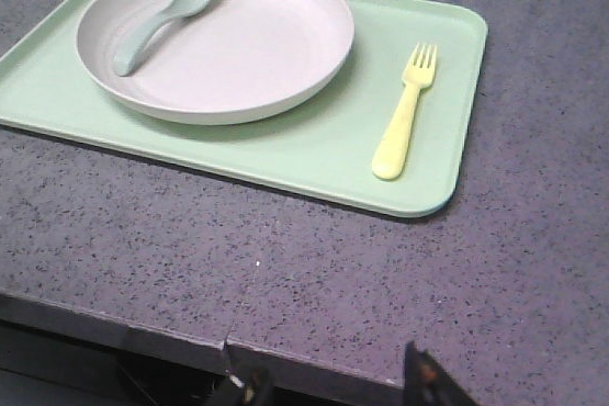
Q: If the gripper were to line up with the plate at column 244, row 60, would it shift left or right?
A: Left
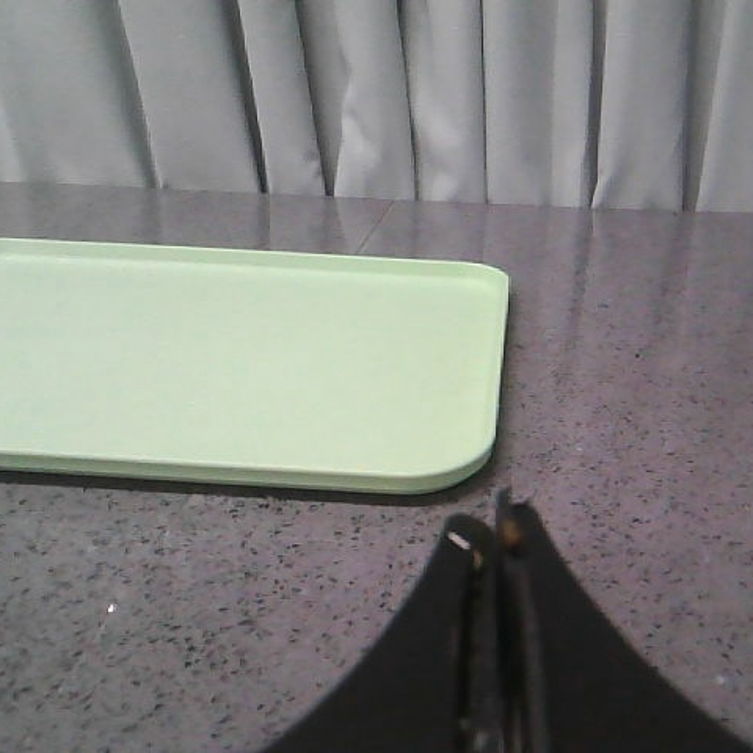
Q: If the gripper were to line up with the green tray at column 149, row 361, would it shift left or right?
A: Left
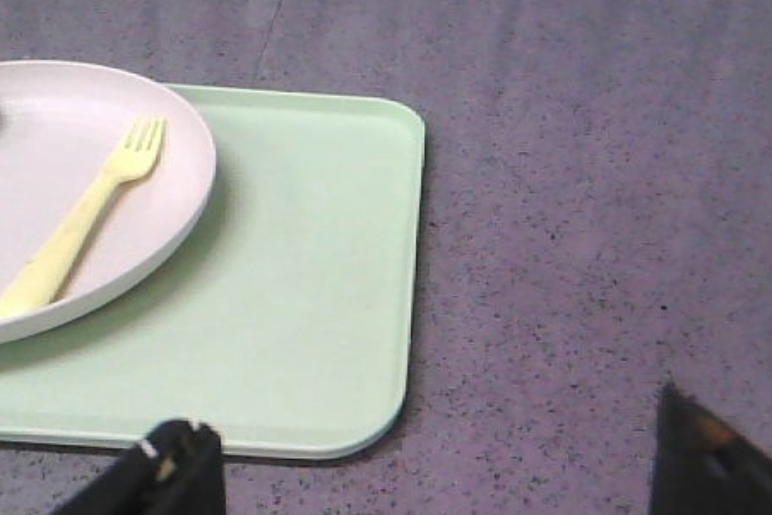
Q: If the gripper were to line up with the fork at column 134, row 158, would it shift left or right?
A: Left
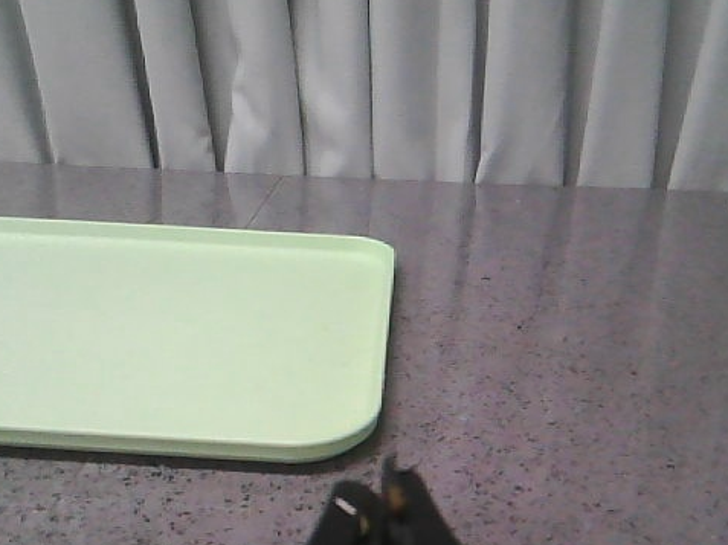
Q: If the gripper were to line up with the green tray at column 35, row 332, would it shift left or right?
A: Left
